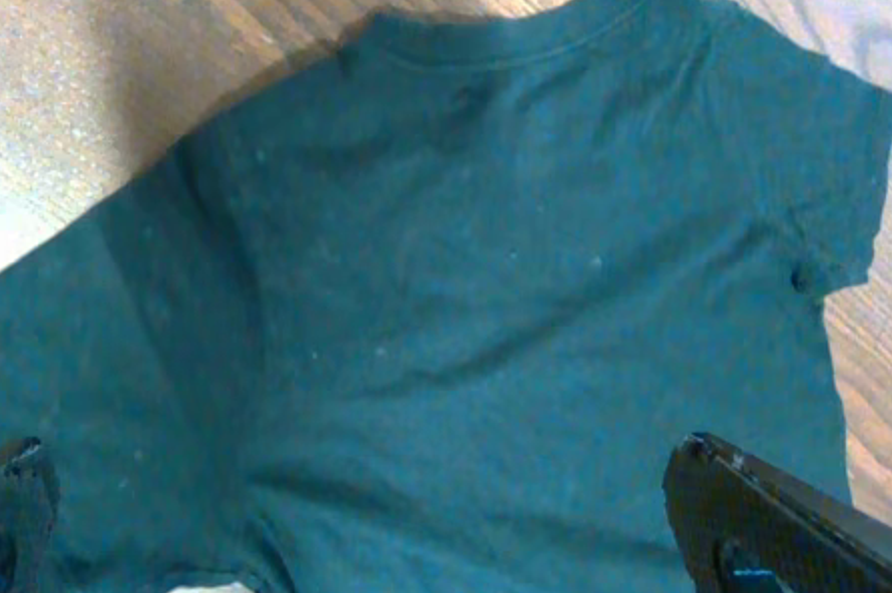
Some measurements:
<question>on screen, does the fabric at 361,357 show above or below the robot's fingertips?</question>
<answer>above</answer>
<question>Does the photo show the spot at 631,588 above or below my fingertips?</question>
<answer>below</answer>
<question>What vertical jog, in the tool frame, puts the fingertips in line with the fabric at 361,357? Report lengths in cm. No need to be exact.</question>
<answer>10 down</answer>
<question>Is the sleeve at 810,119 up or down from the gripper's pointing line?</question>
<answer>down</answer>
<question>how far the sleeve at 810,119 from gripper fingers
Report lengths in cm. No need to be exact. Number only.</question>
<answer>44</answer>
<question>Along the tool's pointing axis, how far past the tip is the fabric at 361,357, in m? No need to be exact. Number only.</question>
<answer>0.17</answer>
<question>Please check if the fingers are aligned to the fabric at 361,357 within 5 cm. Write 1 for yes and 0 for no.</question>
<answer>0</answer>
